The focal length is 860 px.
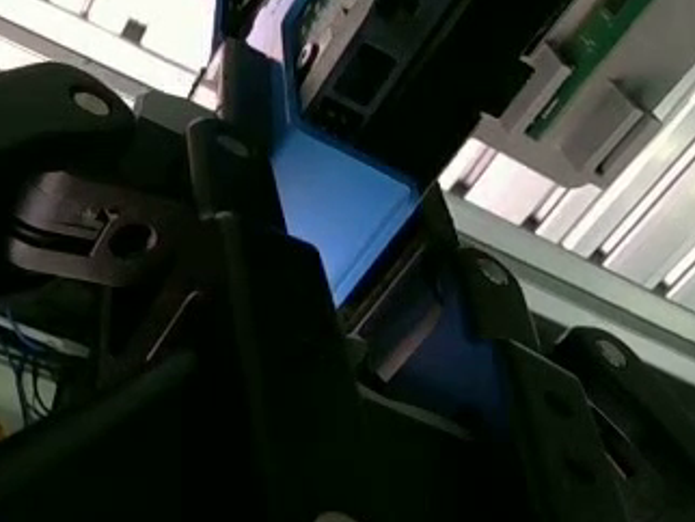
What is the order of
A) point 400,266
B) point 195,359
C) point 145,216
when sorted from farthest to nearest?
point 400,266 → point 145,216 → point 195,359

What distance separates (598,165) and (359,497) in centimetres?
30.7

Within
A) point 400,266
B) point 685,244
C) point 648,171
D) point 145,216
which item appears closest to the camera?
point 145,216

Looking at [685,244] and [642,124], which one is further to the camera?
[685,244]

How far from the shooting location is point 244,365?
78mm

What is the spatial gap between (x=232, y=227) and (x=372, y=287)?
52mm

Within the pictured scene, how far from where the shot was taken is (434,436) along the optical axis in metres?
0.094

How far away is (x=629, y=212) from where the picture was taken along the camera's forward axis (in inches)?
15.87

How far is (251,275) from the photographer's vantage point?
0.089m

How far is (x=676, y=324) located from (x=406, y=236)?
1.119 ft

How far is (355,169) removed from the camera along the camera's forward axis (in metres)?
0.133

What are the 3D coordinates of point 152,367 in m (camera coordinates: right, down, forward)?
(-0.019, 0.010, 0.083)

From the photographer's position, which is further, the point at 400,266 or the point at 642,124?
the point at 642,124

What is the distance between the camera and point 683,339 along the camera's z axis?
45.2cm

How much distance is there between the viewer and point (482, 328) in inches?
4.45

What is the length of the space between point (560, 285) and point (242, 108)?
313mm

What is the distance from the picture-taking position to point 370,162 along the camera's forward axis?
0.134 metres

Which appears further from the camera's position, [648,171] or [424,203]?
[648,171]

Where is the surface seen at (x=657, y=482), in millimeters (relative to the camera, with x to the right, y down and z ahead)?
(36, 26, 108)

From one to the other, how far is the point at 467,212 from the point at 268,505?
0.335m

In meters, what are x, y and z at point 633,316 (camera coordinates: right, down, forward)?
(0.139, 0.026, 0.440)

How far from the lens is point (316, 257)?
98 mm
